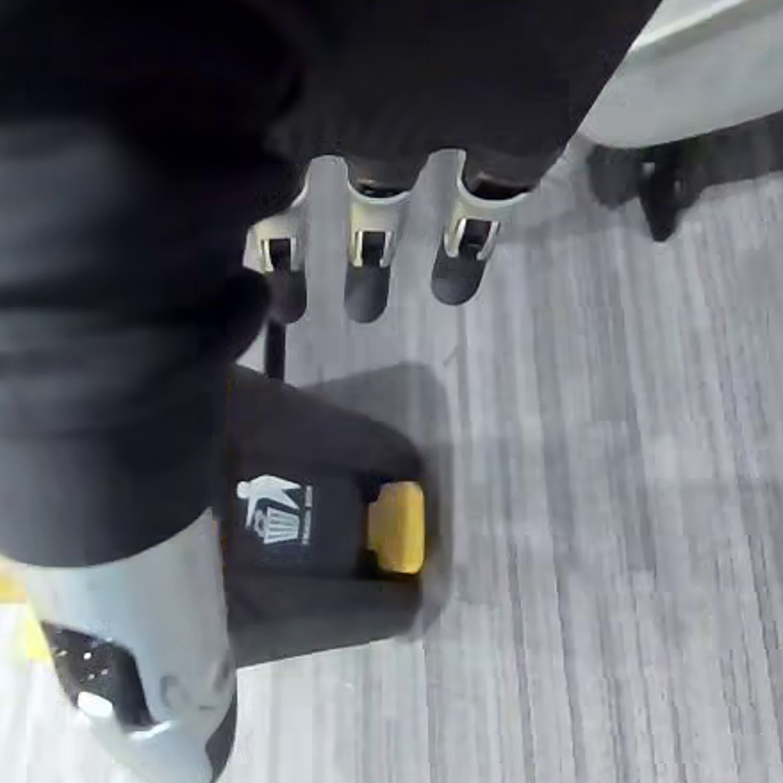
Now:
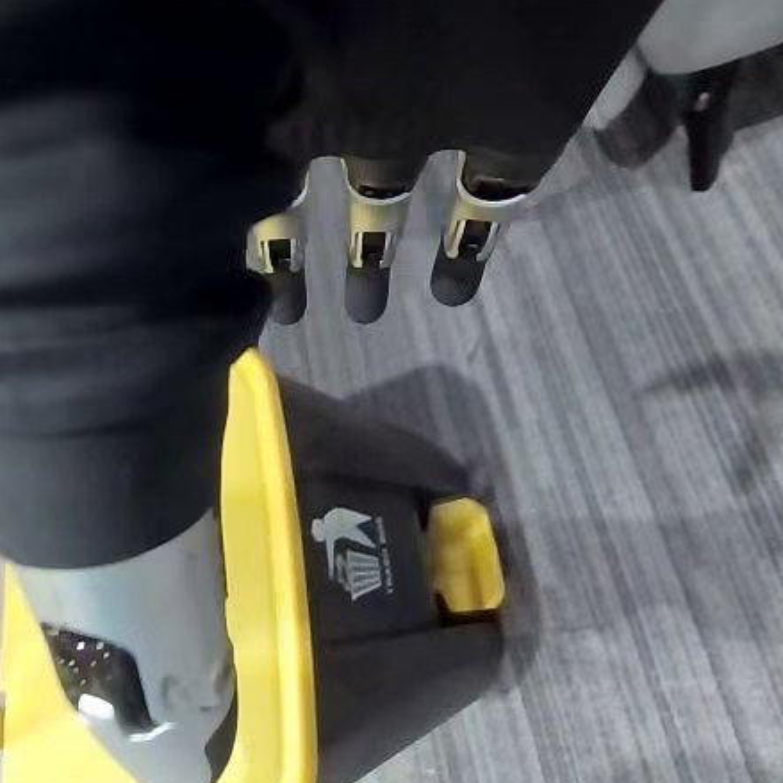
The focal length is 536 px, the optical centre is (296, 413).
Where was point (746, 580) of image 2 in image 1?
[605, 588]
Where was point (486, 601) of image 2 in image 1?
[406, 566]
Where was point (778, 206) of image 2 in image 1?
[719, 268]
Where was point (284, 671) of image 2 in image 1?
hidden
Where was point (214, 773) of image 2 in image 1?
on the gripper
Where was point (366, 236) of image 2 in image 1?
on the gripper
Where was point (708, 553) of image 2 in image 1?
[583, 561]
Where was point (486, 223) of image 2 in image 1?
on the gripper
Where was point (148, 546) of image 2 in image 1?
on the gripper
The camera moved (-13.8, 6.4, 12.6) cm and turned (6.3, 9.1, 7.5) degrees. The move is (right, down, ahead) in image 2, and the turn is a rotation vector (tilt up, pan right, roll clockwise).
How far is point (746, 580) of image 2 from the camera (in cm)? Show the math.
In image 1: (605, 588)
Lens distortion: small
Without the rotation = (605, 588) rotated by (-6.3, -9.1, -7.5) degrees = (532, 604)
Shift in x = 532 − 746 = -214 px
Pixels from centre = 532 − 296 = 236 px
Depth = (focal length × move right − pixels from centre × move ahead) ÷ shift = (536 × (-13.8) − 236 × 12.6) ÷ (-214) = (-7396.8 − 2973.6) ÷ (-214) = -10370.4 ÷ (-214) = 48.5 cm
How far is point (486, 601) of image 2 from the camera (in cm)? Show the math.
In image 1: (406, 566)
Lens distortion: small
Without the rotation = (406, 566) rotated by (-6.3, -9.1, -7.5) degrees = (345, 617)
Shift in x = 345 − 486 = -141 px
Pixels from centre = 345 − 296 = 49 px
Depth = (focal length × move right − pixels from centre × move ahead) ÷ shift = (536 × (-13.8) − 49 × 12.6) ÷ (-141) = (-7396.8 − 617.4) ÷ (-141) = -8014.2 ÷ (-141) = 56.8 cm
